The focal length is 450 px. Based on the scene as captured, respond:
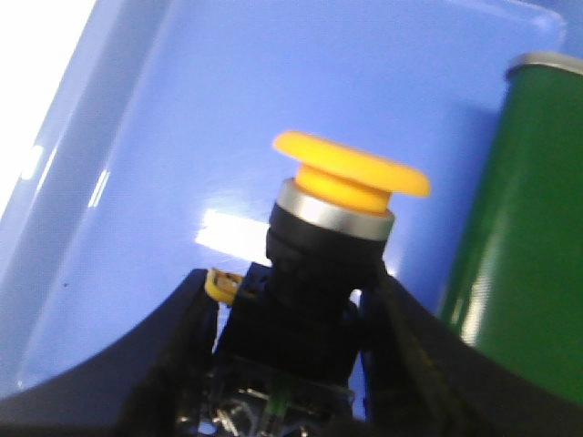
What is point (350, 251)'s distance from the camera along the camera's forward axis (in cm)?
10.2

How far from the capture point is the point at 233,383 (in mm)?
103

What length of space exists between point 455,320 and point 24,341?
213 millimetres

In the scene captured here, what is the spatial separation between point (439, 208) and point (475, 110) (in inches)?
2.27

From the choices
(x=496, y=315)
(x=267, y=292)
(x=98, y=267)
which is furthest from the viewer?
(x=98, y=267)

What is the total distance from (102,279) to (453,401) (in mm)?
215

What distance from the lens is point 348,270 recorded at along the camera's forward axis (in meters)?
0.104

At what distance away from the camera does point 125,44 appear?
0.250 metres

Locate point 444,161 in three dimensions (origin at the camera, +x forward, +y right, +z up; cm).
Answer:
(24.1, 8.2, 2.0)

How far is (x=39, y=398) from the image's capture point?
0.209ft

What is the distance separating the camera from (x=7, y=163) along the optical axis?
252mm

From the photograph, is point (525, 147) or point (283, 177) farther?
point (283, 177)

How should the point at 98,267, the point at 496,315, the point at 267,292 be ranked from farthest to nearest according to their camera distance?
1. the point at 98,267
2. the point at 496,315
3. the point at 267,292

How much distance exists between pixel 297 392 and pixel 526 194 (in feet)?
0.394

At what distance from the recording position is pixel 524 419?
2.44 inches

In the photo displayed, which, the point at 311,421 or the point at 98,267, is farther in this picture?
the point at 98,267

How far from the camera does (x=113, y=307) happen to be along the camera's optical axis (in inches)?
9.44

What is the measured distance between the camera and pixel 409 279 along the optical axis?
9.17 inches

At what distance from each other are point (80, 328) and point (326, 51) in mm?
203

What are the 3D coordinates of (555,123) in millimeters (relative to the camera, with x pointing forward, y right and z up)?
(173, 101, 29)

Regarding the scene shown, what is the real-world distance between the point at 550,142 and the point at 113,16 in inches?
8.71

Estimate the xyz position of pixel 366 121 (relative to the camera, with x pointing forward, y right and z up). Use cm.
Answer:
(24.9, 4.1, 4.3)

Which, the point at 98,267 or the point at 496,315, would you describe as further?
the point at 98,267
